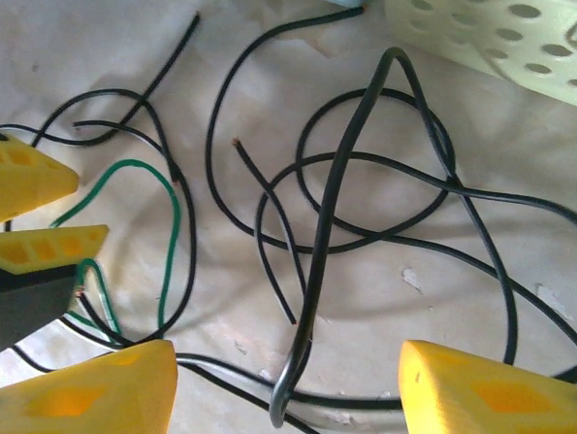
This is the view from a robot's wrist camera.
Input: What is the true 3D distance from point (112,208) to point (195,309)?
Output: 7.0 cm
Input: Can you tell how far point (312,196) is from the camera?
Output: 17.4 cm
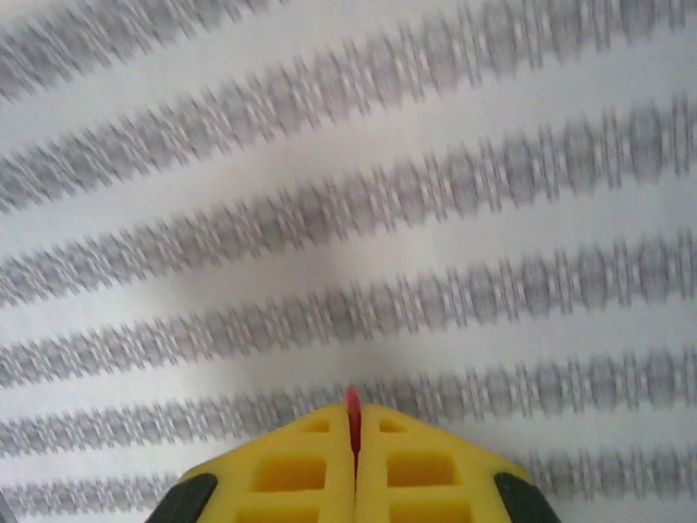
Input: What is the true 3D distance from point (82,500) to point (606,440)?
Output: 86.0 cm
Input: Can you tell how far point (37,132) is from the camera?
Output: 56.2 cm
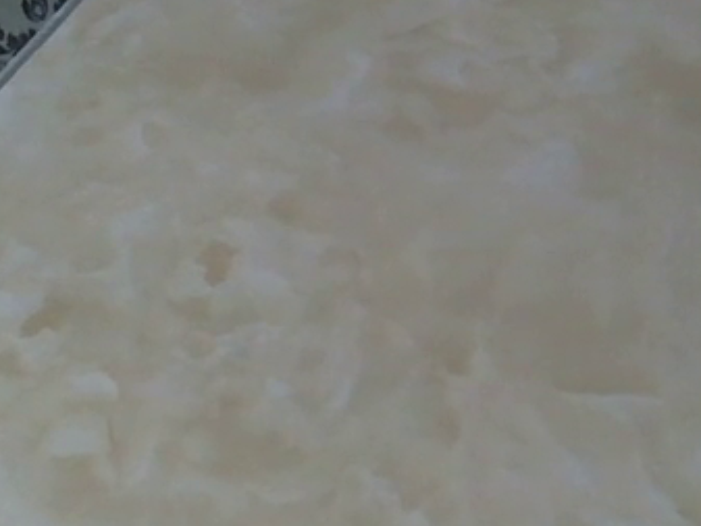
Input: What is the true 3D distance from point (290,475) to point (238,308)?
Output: 4.7 cm
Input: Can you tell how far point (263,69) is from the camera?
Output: 26.0 cm
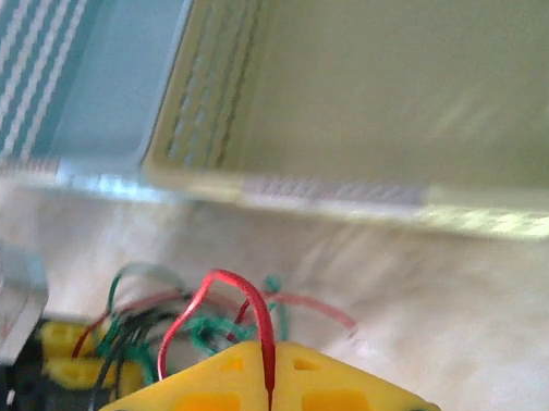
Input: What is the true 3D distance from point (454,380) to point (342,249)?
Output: 8.9 cm
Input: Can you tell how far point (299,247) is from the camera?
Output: 26.9 cm
